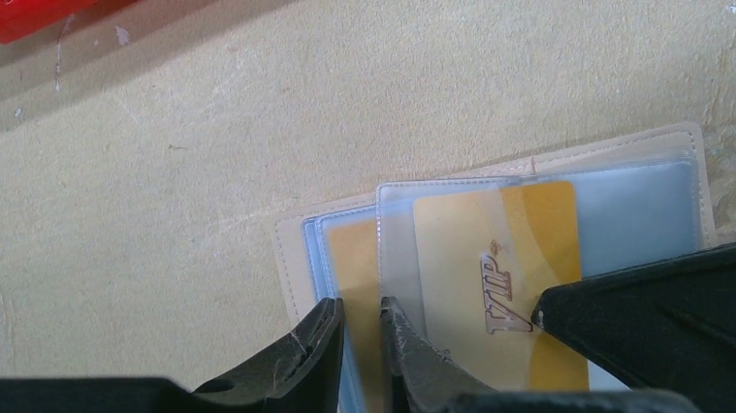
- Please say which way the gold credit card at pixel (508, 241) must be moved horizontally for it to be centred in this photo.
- left
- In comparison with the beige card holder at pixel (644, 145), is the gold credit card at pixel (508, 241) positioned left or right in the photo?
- left
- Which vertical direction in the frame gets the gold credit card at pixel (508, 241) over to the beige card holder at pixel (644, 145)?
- up
